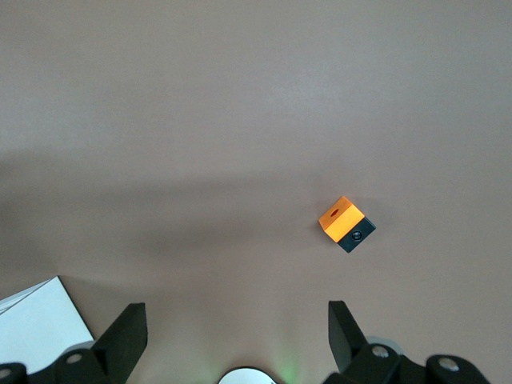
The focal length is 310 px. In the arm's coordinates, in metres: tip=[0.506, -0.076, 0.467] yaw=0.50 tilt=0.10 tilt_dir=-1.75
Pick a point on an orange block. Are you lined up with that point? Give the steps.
Orange block: pixel (345, 222)
Spot straight below the gripper: (264, 177)
Error right in the image ≈ 0.148 m
Error up in the image ≈ -0.073 m
Image right, in the arm's axes = (cos(yaw), sin(yaw)) = (cos(0.50), sin(0.50)) = (0.878, 0.479)
Image up, in the arm's axes = (-sin(yaw), cos(yaw)) = (-0.479, 0.878)
Move = error right × image right + error up × image up = 0.148 × (0.878, 0.479) + (-0.073) × (-0.479, 0.878) = (0.165, 0.007) m
New position = tip + move = (0.506, -0.076) + (0.165, 0.007) = (0.671, -0.069) m
Length of the move = √(0.165² + 0.007²) = 0.165 m
Lined up (within 0.02 m)? 0.165 ≥ 0.02, so no
